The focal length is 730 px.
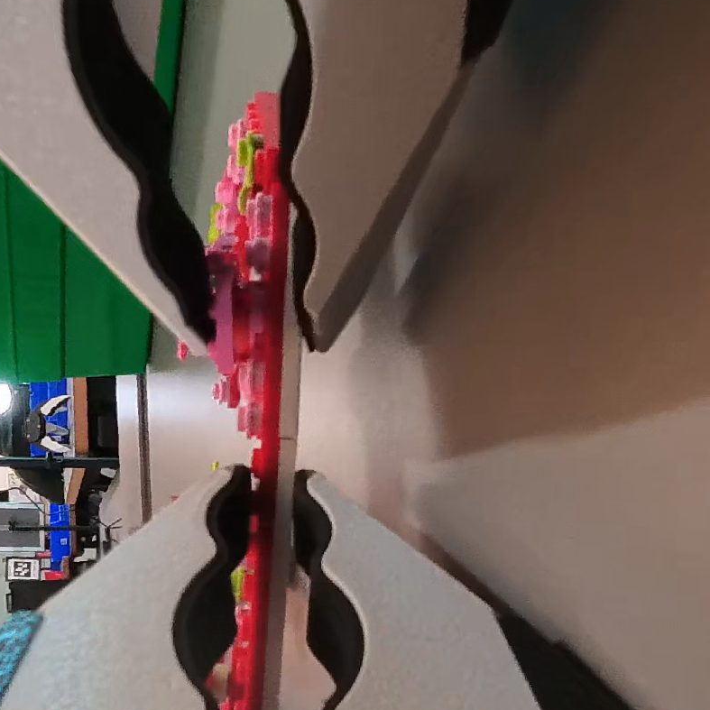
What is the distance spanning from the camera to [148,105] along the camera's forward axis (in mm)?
117

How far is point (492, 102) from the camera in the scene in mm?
123

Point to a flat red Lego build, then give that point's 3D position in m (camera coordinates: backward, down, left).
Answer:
(264, 416), at (-0.136, 0.012, 0.017)

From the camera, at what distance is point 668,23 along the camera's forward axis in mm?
93

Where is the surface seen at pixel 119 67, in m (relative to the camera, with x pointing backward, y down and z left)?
(-0.110, -0.038, 0.033)

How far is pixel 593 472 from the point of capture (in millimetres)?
93

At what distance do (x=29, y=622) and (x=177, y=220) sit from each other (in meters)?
0.072

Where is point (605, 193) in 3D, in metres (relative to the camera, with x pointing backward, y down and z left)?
(-0.098, -0.017, -0.029)

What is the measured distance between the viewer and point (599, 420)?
0.305 ft

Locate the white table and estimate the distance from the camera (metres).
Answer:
(708, 526), 0.076 metres

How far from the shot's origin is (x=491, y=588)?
0.108 m

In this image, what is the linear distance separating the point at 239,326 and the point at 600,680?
0.088 metres

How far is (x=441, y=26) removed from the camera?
0.098 meters

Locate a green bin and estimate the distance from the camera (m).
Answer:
(54,263), 0.391 m

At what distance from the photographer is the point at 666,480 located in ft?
0.270
